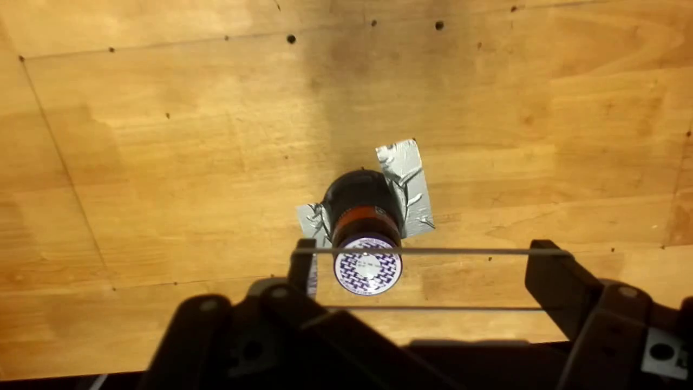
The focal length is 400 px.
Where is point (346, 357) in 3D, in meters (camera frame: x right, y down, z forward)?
(0.000, 0.033, 0.082)

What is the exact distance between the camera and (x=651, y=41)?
419mm

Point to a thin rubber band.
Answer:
(468,251)

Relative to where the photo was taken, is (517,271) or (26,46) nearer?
(26,46)

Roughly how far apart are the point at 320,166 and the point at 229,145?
0.364ft

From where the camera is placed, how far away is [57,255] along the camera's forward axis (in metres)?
0.536

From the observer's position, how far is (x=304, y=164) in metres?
0.482

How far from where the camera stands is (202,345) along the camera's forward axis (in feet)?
0.300

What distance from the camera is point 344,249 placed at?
351mm

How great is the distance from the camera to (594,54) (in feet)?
1.399

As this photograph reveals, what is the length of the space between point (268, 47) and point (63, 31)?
0.219 metres

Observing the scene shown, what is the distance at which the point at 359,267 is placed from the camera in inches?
14.29

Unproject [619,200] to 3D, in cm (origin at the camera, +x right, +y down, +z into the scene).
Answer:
(33.7, 0.3, 49.3)

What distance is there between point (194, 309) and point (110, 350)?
2.027 feet

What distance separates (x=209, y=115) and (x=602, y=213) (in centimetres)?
49.6

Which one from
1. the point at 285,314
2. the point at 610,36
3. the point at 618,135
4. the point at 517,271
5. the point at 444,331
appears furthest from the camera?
the point at 444,331

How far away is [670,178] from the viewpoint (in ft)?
1.577

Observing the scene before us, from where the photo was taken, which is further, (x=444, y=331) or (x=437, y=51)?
(x=444, y=331)
